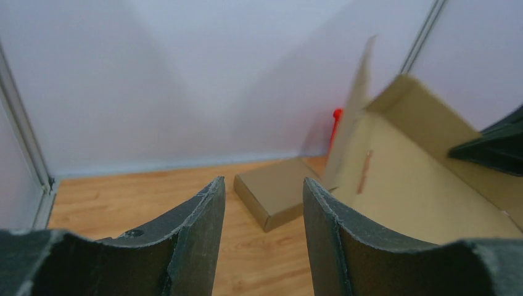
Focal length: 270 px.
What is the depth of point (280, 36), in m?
0.77
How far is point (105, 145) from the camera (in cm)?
78.1
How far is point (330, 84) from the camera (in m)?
0.94
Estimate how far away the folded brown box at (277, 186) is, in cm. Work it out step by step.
Real size: about 19.1 cm
Edges: (267, 166), (293, 219)
Size in the image = sqrt((293 - 267)^2 + (219 - 166)^2) = 59 px
Depth = focal length * real size / size in the image = 270 * 19.1 / 59 = 87.4 cm
